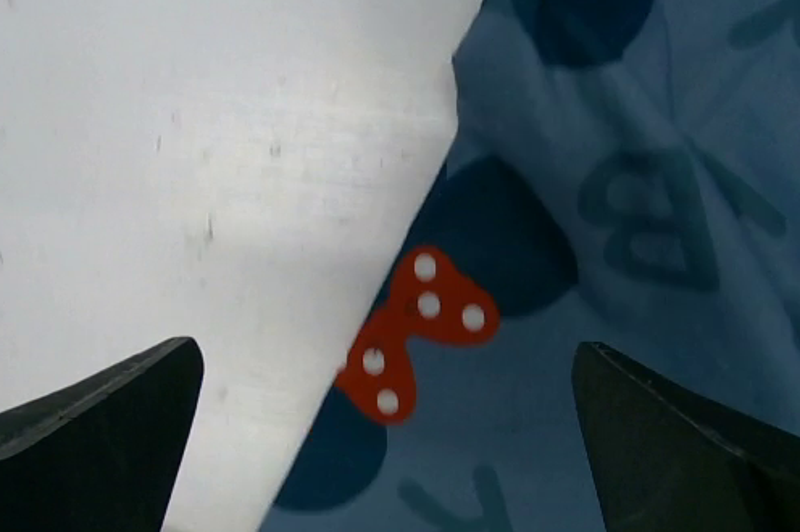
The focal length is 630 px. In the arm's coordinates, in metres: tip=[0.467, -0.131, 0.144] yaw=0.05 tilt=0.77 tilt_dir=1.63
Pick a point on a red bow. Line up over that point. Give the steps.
Red bow: pixel (436, 303)
Where the gripper would land: (400, 290)
Gap right in the picture ~ 0.015 m
Gap up in the picture ~ -0.006 m
Picture right, in the arm's axes = (cos(yaw), sin(yaw)) = (cos(0.05), sin(0.05)) = (0.999, 0.050)
Picture up, in the arm's axes = (-sin(yaw), cos(yaw)) = (-0.050, 0.999)
Move = gap right * picture right + gap up * picture up = 0.015 * (0.999, 0.050) + (-0.006) * (-0.050, 0.999) = (0.015, -0.005) m
Goal = tip + move = (0.467, -0.131) + (0.015, -0.005) = (0.482, -0.136) m
Length of the move = sqrt(0.015**2 + (-0.005)**2) = 0.016 m
Lined up before moving (within 0.02 m)? 0.016 < 0.02, so yes
